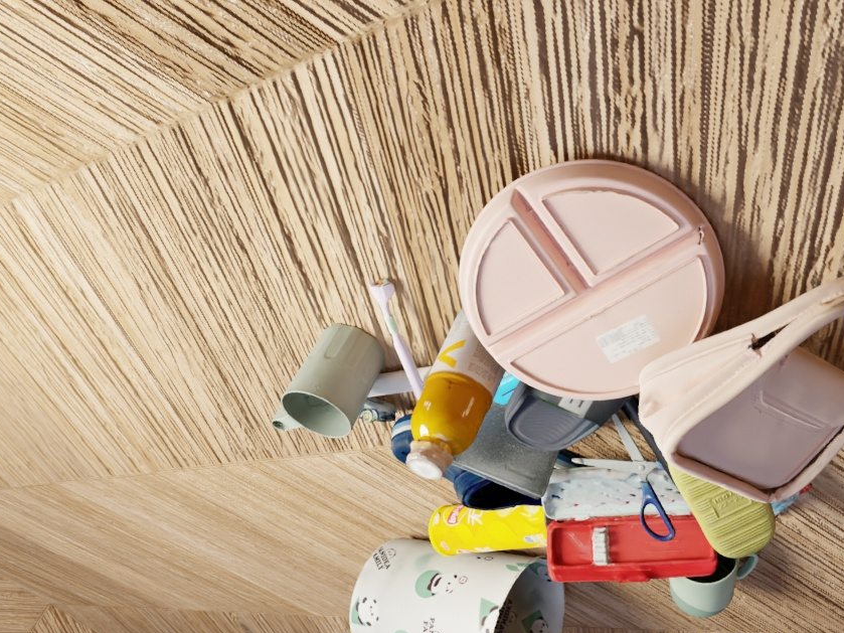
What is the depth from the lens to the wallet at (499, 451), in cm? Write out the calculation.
Edge pixels: (454, 458), (542, 495)
Real span across the line of sight ≈ 10.8 cm
Span in pixels = √((542 − 454)² + (495 − 458)²) = 95 px
Focal length ≈ 920 px
Depth = focal length × real span ÷ span in pixels = 920 × 10.8 ÷ 95 = 104.6 cm
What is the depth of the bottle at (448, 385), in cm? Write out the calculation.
Edge pixels: (480, 342), (416, 474)
Real span across the line of sight ≈ 14.3 cm
Span in pixels = √((480 − 416)² + (474 − 342)²) = 147 px
Depth = focal length × real span ÷ span in pixels = 920 × 14.3 ÷ 147 = 89.5 cm
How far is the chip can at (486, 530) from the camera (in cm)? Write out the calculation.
Edge pixels: (428, 531), (545, 523)
Real span across the line of sight ≈ 15.7 cm
Span in pixels = √((545 − 428)² + (531 − 523)²) = 117 px
Depth = focal length × real span ÷ span in pixels = 920 × 15.7 ÷ 117 = 123.5 cm
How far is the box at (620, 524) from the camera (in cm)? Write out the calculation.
Edge pixels: (546, 555), (717, 555)
Real span across the line of sight ≈ 19.9 cm
Span in pixels = 717 − 546 = 171 px
Depth = focal length × real span ÷ span in pixels = 920 × 19.9 ÷ 171 = 107.1 cm
